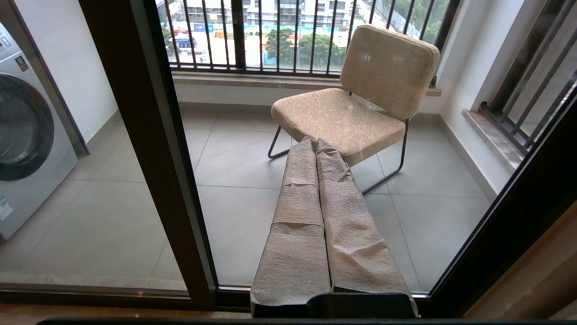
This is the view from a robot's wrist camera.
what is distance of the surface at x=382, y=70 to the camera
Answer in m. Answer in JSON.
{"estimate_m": 1.618}
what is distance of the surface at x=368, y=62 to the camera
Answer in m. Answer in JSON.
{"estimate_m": 1.676}
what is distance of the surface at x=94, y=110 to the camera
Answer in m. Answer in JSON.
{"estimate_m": 1.904}
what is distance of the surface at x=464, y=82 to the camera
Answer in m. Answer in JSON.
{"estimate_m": 1.965}
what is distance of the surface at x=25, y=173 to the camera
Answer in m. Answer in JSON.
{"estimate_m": 1.389}
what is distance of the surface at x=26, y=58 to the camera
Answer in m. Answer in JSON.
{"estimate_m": 1.379}
